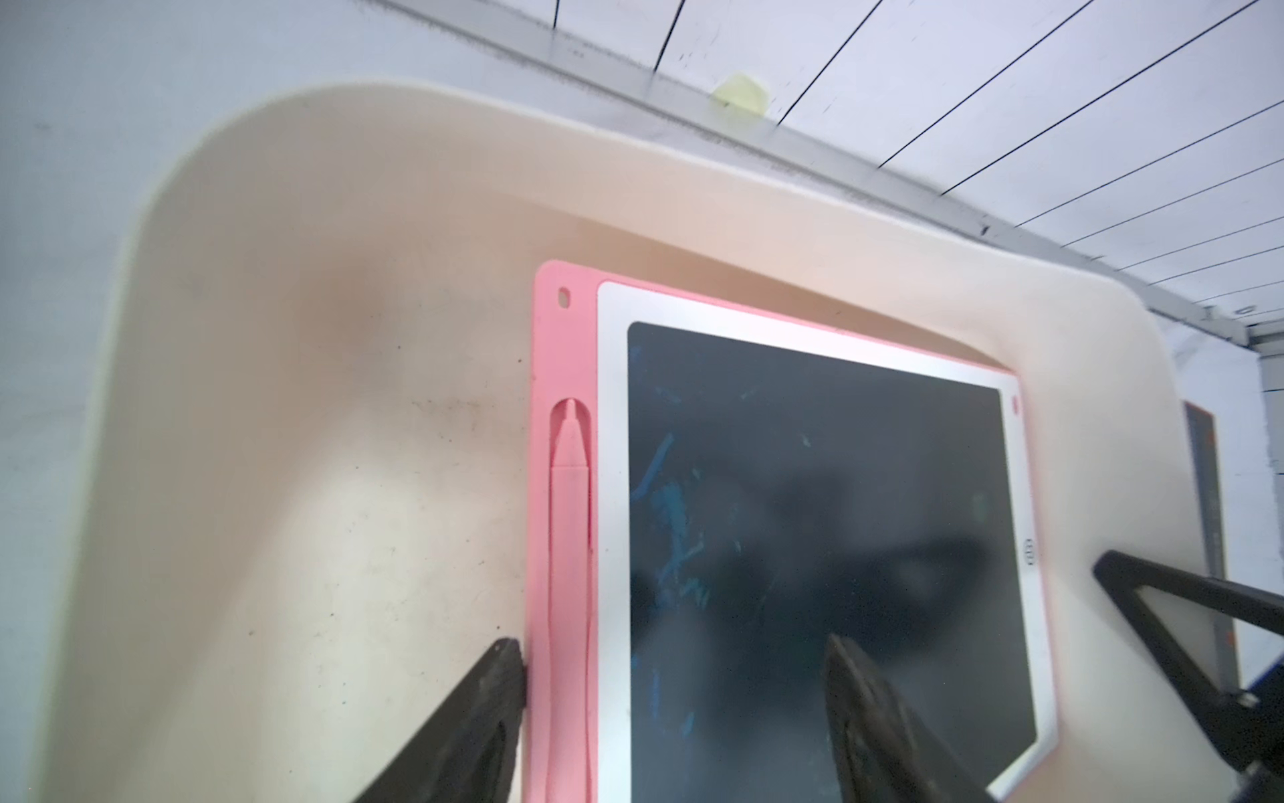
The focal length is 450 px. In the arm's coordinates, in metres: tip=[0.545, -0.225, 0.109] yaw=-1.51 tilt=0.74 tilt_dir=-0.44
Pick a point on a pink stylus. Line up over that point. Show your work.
Pink stylus: pixel (572, 501)
Where the gripper would land: (632, 631)
Offset right in the picture: about -0.016 m
Offset up in the picture: about 0.030 m
Picture right, in the arm's axes = (cos(yaw), sin(yaw)) = (cos(-1.51), sin(-1.51)) = (0.061, -0.998)
Picture up, in the arm's axes = (-sin(yaw), cos(yaw)) = (0.998, 0.061)
Move = offset right * picture right + offset up * picture up = -0.016 * (0.061, -0.998) + 0.030 * (0.998, 0.061) = (0.029, 0.018) m
New position = tip + move = (0.545, -0.225) + (0.029, 0.018) = (0.574, -0.207) m
Distance to move = sqrt(0.029^2 + 0.018^2) = 0.034 m
Lined up to begin with (within 0.02 m)? 0.034 >= 0.02, so no
